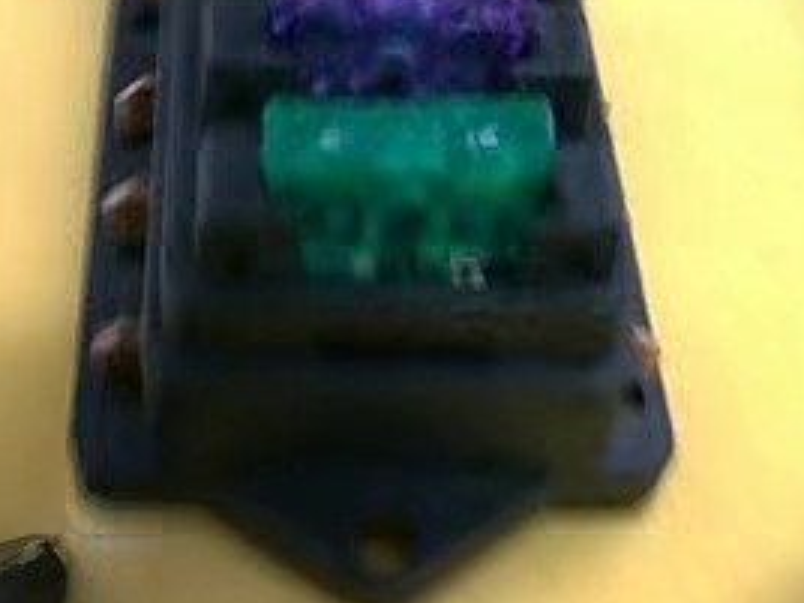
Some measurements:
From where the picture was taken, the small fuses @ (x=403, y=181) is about 88 millimetres away.
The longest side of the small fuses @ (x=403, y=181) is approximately 21 millimetres.
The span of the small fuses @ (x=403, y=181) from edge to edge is 14 millimetres.
